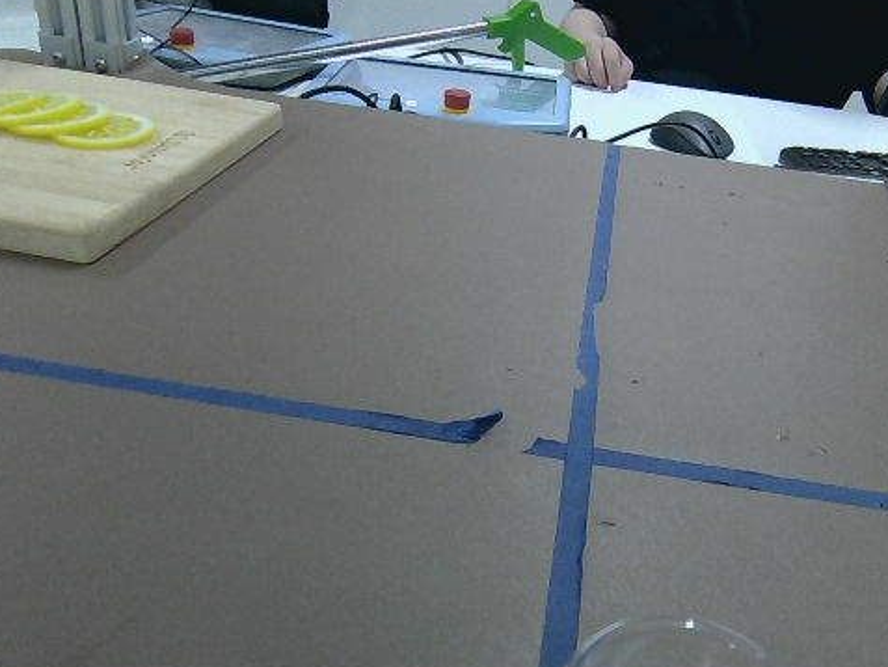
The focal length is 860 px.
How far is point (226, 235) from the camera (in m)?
0.449
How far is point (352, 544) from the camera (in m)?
0.273
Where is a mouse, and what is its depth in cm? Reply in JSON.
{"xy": [682, 131], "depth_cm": 99.4}
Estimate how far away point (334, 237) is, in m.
0.465
